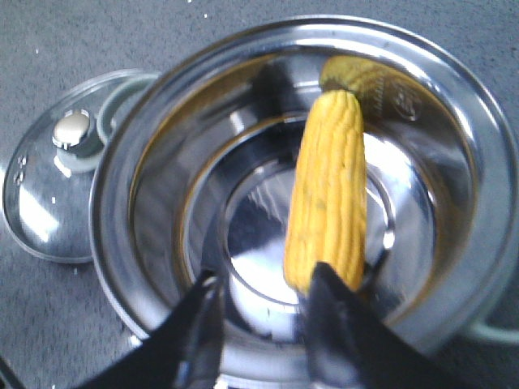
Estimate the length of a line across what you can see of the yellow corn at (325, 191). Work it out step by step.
Real size ≈ 4.8 cm
Endpoints: (292, 190), (366, 194)
Apparent size = √((366 − 292)² + (194 − 190)²) = 74 px
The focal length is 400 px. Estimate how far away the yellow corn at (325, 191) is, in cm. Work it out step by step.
Depth = focal length × real size / apparent size = 400 × 4.8 / 74 = 25.9 cm
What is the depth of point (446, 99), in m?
0.226
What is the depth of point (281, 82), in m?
0.298
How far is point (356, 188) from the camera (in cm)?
25.2
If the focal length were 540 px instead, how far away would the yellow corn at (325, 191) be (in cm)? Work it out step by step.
Depth = focal length × real size / apparent size = 540 × 4.8 / 74 = 35.0 cm
